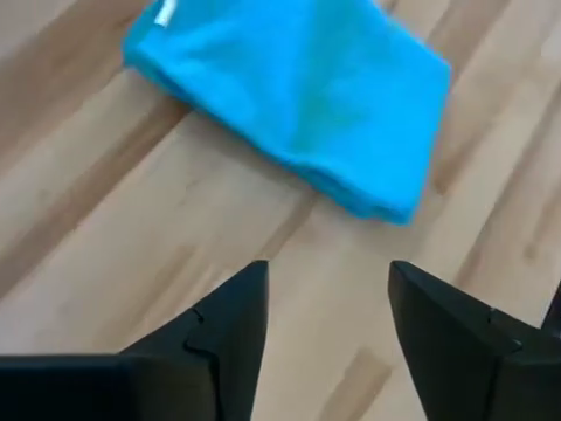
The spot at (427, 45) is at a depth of 11.6in.
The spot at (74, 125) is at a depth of 8.3in.
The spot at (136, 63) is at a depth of 8.1in.
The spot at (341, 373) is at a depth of 9.3in.
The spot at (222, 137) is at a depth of 9.3in.
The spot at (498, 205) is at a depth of 11.6in.
